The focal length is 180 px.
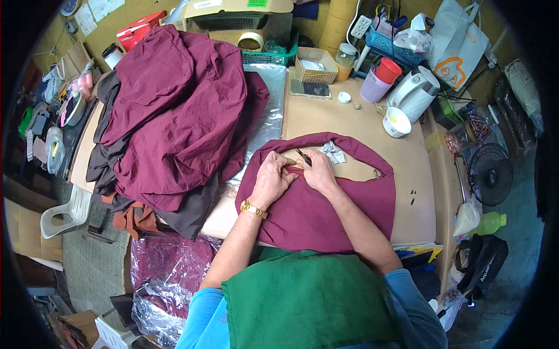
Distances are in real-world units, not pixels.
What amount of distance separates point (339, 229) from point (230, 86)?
40.5cm

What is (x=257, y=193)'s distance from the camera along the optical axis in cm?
37.2

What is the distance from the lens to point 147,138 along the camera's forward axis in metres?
0.278

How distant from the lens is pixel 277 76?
514mm

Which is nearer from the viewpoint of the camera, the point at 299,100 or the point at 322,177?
the point at 322,177

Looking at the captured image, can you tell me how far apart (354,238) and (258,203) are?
219 millimetres

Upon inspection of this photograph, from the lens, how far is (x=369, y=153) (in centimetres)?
42.6

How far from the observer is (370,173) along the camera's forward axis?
45.4 centimetres

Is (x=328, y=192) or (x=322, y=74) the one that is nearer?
(x=328, y=192)

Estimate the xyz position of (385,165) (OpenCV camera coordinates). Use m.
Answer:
(0.288, -0.031, 0.414)

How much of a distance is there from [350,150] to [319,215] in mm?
181

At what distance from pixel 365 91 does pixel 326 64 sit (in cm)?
17.3

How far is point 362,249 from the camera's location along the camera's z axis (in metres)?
0.326

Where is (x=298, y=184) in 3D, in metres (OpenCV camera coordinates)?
(0.051, 0.016, 0.424)

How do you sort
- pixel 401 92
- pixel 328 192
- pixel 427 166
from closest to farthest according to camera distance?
pixel 328 192
pixel 401 92
pixel 427 166

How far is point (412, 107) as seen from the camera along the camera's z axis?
0.449 m

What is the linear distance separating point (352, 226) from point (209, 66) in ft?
1.566

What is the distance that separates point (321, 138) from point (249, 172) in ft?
0.638

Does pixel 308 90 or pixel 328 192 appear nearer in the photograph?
pixel 328 192

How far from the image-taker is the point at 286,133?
0.479 m

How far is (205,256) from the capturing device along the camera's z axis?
1.530ft

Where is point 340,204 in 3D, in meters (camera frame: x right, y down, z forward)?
(0.133, 0.057, 0.356)

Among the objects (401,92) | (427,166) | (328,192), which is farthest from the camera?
(427,166)
